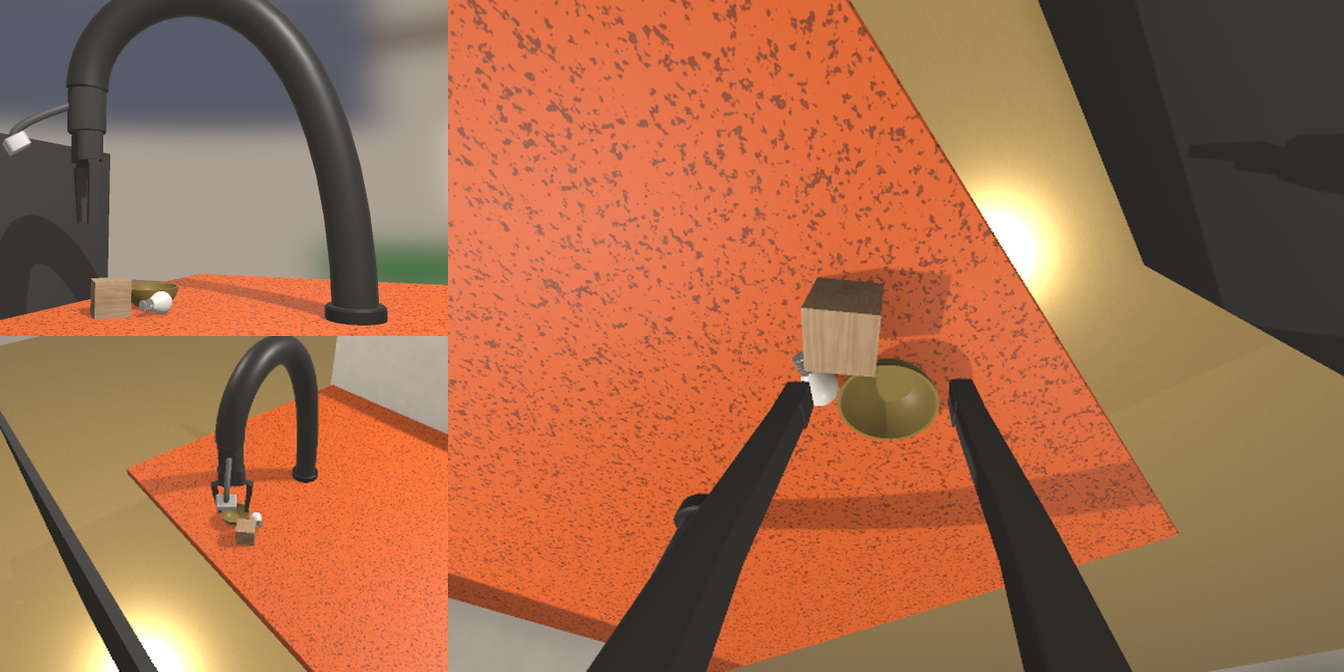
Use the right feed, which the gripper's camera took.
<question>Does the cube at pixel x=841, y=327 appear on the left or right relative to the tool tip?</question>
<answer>With respect to the fingers, the cube at pixel x=841, y=327 is located on the left.</answer>
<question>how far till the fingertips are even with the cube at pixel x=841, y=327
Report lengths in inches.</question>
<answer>Counting only the direction the gripper points, the cube at pixel x=841, y=327 is ahead of the jaw tips by 3.4 inches.</answer>
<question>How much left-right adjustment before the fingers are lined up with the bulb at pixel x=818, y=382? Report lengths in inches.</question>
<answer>Measured sideways from the fingers, the position of the bulb at pixel x=818, y=382 is 2.4 inches left.</answer>
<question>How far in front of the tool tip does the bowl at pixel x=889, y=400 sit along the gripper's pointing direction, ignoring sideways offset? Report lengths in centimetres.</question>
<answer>Along the tool axis, the bowl at pixel x=889, y=400 sits beyond the tool tip by 14.0 centimetres.</answer>
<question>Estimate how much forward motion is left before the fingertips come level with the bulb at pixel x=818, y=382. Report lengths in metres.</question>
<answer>Along the tool axis, the bulb at pixel x=818, y=382 sits beyond the tool tip by 0.115 metres.</answer>
